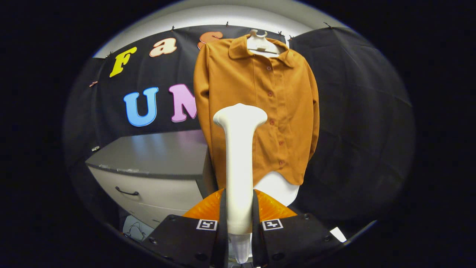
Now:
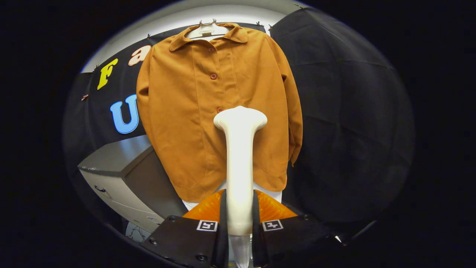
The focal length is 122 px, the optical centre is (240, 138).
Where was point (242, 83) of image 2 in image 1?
[289, 103]
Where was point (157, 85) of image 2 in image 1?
[218, 90]
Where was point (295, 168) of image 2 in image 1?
hidden
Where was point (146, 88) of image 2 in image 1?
[207, 91]
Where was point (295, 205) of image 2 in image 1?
[296, 204]
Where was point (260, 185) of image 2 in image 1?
[286, 180]
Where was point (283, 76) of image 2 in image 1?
[314, 100]
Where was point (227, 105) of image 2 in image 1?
[277, 118]
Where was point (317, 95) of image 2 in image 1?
[326, 110]
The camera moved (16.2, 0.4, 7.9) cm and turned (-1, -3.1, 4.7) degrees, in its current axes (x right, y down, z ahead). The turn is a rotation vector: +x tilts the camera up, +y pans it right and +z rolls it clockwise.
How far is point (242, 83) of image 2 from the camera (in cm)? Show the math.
Match in image 1: (289, 103)
Lens distortion: too large to triangulate
Depth ≈ 27.0 cm
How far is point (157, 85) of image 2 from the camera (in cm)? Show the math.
Match in image 1: (218, 90)
Lens distortion: too large to triangulate
Depth ≈ 23.7 cm
